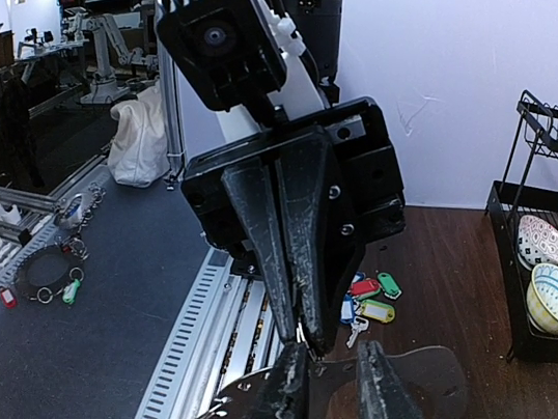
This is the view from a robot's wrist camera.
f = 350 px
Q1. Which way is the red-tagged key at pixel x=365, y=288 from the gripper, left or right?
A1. Right.

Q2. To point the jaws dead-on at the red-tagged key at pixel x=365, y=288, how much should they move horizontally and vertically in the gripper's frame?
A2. Right: 2.1 in, then down: 10.7 in.

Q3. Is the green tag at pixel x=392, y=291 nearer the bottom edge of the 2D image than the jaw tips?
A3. No.

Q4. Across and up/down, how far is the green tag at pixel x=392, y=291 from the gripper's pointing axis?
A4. Right: 3.7 in, then down: 11.0 in.

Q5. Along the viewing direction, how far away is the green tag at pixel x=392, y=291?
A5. 19.4 in.

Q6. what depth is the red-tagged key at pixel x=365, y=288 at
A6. 19.4 in.

